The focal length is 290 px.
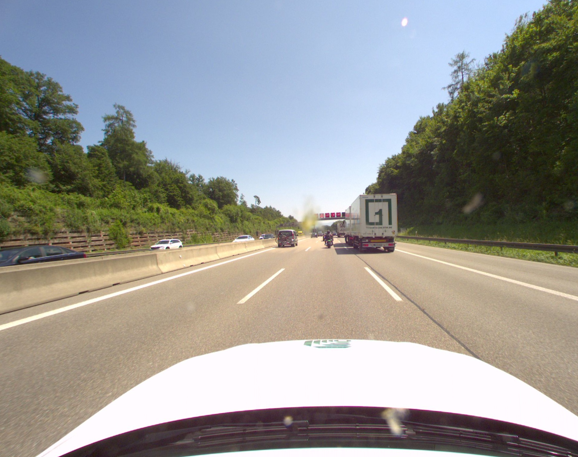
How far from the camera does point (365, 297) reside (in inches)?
256

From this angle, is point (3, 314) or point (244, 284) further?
point (244, 284)

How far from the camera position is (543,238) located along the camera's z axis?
48.3 ft

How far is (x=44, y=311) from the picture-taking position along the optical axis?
22.0ft

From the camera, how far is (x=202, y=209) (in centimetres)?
7288

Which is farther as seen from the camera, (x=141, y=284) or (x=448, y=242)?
(x=448, y=242)

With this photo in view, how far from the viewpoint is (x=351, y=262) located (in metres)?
13.9

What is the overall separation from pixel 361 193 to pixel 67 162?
62.9m

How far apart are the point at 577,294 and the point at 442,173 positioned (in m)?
43.7

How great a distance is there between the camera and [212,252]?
17239mm

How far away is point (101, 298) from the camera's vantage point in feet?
25.5

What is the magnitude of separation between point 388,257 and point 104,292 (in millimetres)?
13002

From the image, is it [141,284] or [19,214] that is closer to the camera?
[141,284]

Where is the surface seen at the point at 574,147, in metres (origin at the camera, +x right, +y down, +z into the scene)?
(20.34, -5.68, 18.41)

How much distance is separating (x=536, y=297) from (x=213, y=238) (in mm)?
74879

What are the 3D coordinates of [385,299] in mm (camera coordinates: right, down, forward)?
(2155, 1536, 6179)

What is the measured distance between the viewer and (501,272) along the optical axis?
29.7 feet

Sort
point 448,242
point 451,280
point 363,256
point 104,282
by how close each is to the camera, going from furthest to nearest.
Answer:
point 448,242
point 363,256
point 104,282
point 451,280

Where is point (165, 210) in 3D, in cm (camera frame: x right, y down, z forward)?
(-2285, -327, 5832)

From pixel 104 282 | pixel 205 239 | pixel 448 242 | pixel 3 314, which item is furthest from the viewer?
pixel 205 239

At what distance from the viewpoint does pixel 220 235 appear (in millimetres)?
82030

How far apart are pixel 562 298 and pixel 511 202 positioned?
2586 centimetres

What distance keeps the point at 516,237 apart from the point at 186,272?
1934 centimetres
